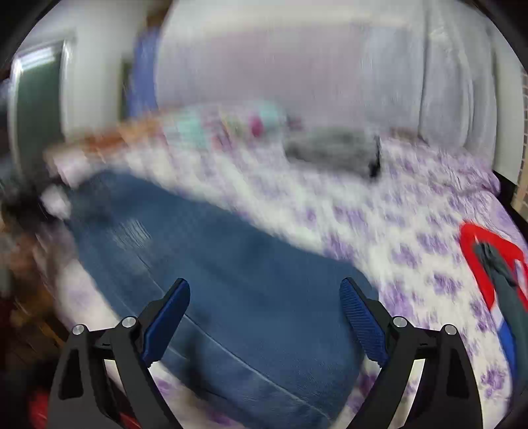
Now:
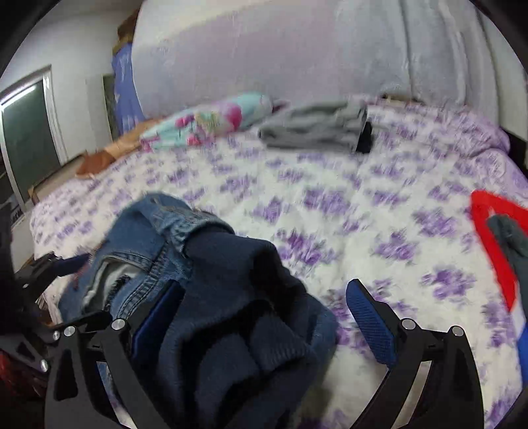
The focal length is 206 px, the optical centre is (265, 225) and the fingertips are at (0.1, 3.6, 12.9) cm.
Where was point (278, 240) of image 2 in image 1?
[323, 244]
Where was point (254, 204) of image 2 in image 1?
[292, 214]
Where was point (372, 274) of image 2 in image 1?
[389, 276]
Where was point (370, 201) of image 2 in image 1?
[383, 221]
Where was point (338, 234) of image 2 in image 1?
[363, 244]
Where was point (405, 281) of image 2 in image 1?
[411, 284]
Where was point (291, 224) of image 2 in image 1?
[328, 233]
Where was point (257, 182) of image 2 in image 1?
[290, 196]
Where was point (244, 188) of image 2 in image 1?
[278, 199]
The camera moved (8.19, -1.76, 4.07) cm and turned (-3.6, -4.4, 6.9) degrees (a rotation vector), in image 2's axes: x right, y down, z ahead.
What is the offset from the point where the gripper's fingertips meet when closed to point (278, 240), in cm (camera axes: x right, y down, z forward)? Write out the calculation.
Match in image 1: (323, 244)
Lens distortion: small
Without the rotation = (323, 244) rotated by (3.6, 4.4, -6.9) degrees = (341, 223)
Disparity in x = 341 − 278 = 63 px
Pixels from centre = 341 − 265 = 76 px
Depth = (focal length × move right − pixels from centre × move ahead) / disparity = (206 × 8.19 − 76 × 4.07) / 63 = (1687.14 − 309.32) / 63 = 1377.82 / 63 = 21.9 cm
Right of the camera = (x − centre x) × depth / focal length = (278 − 265) × 21.9 / 206 = 1.4 cm
Down from the camera = (y − centre y) × depth / focal length = (240 − 225) × 21.9 / 206 = 1.6 cm
Offset = (right, down, depth) − fingertips = (1.4, 1.6, 21.9) − (0.1, 3.6, 12.9) = (1.3, -2.0, 9.0) cm
Would the fingertips close on that exact spot? no
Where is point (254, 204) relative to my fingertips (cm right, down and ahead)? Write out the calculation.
Match in image 1: (292, 214)
Lens distortion: small
Without the rotation = (292, 214) rotated by (3.6, 4.4, -6.9) degrees = (306, 197)
Disparity in x = 306 − 254 = 52 px
Pixels from centre = 306 − 265 = 41 px
Depth = (focal length × move right − pixels from centre × move ahead) / disparity = (206 × 8.19 − 41 × 4.07) / 52 = (1687.14 − 166.87) / 52 = 1520.27 / 52 = 29.2 cm
Right of the camera = (x − centre x) × depth / focal length = (254 − 265) × 29.2 / 206 = -1.6 cm
Down from the camera = (y − centre y) × depth / focal length = (204 − 225) × 29.2 / 206 = -3.0 cm
Offset = (right, down, depth) − fingertips = (-1.6, -3.0, 29.2) − (0.1, 3.6, 12.9) = (-1.7, -6.6, 16.3) cm
Would the fingertips close on that exact spot? no
